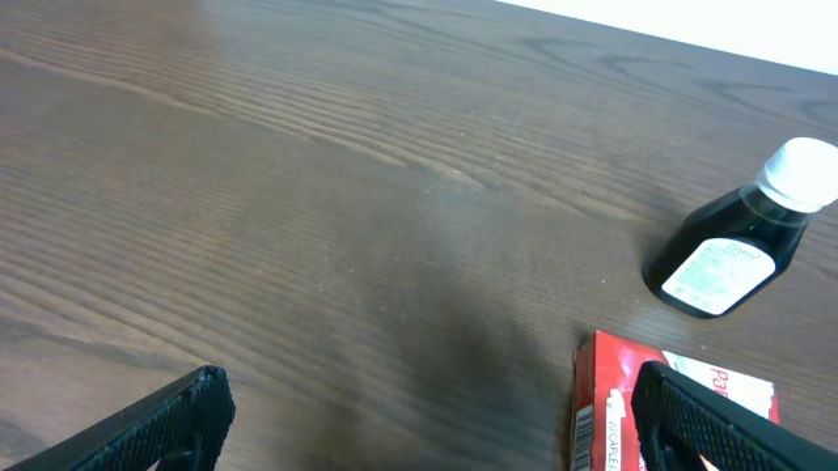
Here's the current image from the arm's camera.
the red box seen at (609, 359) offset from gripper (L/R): 9.2cm right.
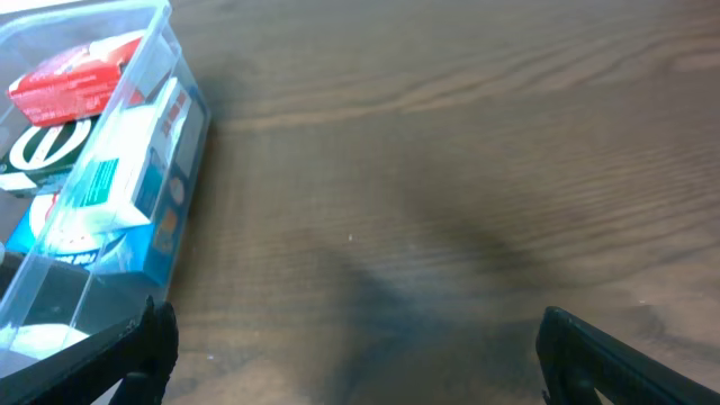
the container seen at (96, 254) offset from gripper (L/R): 16.1cm left.
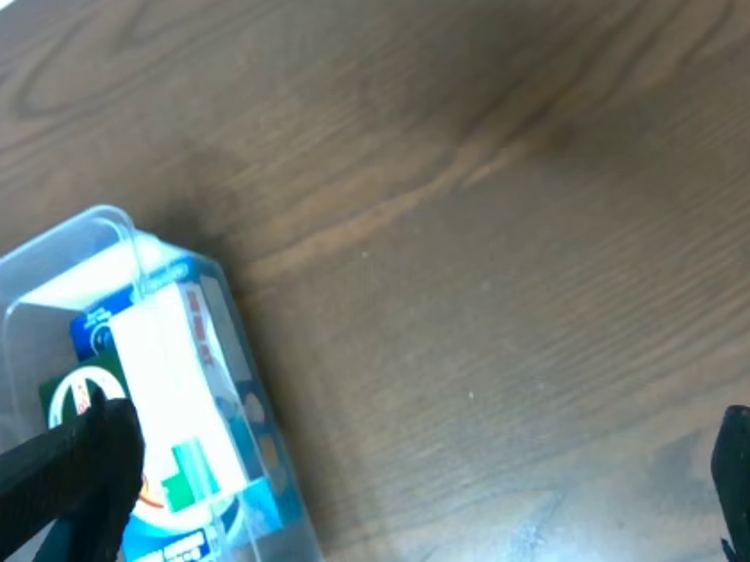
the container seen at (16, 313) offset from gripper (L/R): 24.9cm left.
